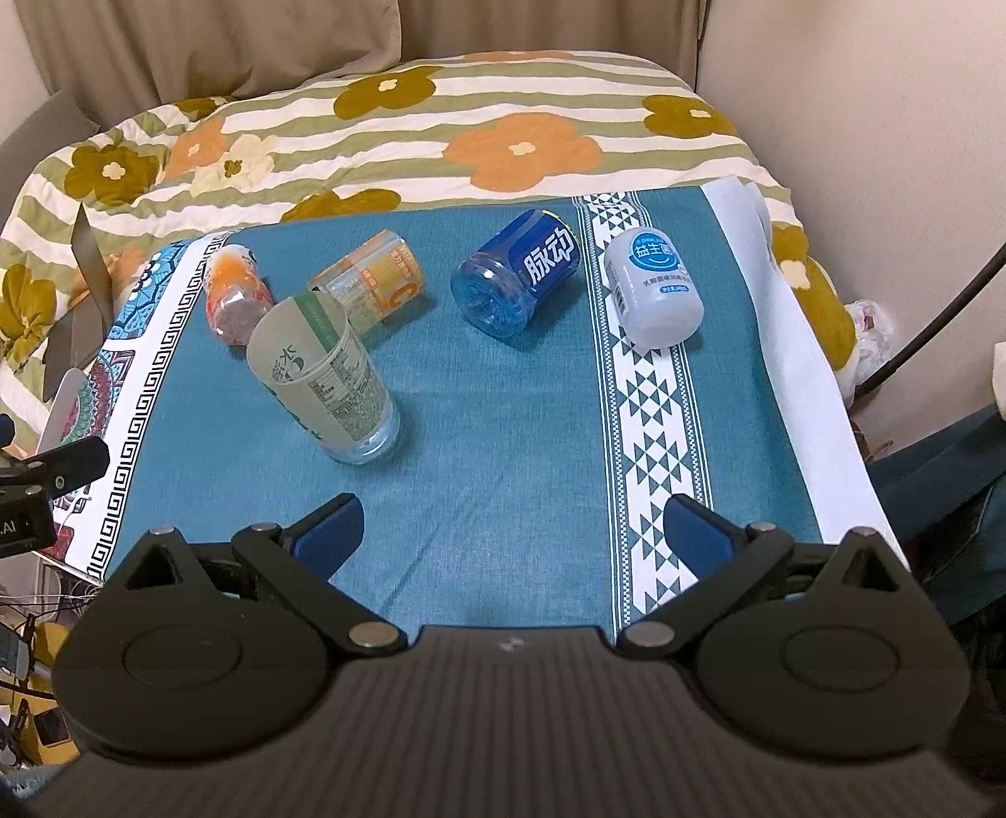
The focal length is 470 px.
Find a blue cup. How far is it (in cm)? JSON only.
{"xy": [516, 274], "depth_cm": 31.4}
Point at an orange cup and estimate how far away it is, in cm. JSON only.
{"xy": [236, 302], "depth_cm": 32.8}
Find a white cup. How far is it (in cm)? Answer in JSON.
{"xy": [654, 290], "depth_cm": 30.3}
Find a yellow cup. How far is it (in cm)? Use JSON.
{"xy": [371, 284], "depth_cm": 32.7}
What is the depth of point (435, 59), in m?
1.089
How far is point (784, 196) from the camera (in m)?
0.657
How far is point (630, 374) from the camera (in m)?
0.337
